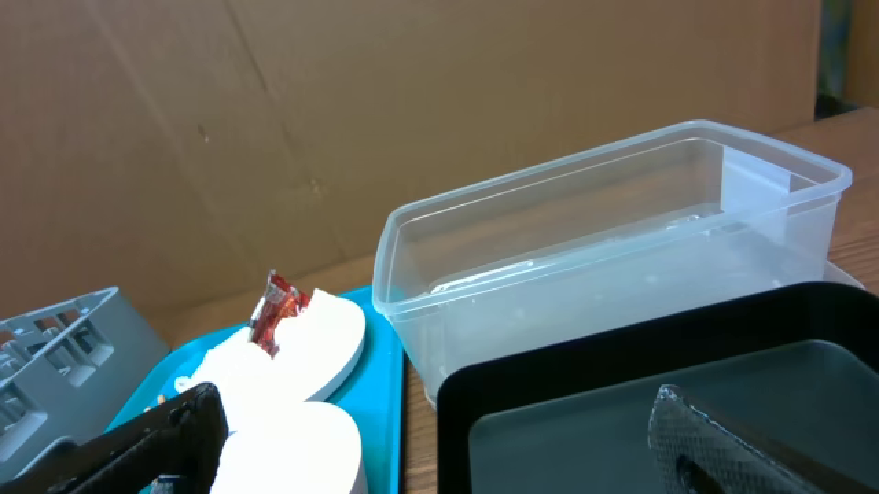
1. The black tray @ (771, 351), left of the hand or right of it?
Right.
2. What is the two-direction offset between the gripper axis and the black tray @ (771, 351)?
Right 22.2 cm and down 11.5 cm.
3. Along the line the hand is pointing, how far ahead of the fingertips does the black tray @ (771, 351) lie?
About 16.7 cm.
